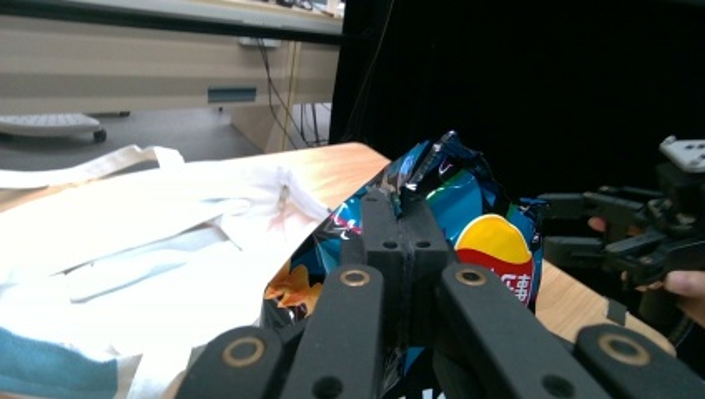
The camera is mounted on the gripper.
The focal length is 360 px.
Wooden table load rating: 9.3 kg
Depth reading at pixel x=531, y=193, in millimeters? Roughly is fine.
1302
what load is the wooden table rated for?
9.3 kg
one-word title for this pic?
Gripping
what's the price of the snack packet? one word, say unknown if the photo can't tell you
Unknown
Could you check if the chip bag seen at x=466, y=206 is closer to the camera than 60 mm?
No.
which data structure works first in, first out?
a queue
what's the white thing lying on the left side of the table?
a cloth tote bag
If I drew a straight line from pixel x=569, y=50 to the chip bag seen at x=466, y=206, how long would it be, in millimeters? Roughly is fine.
1241
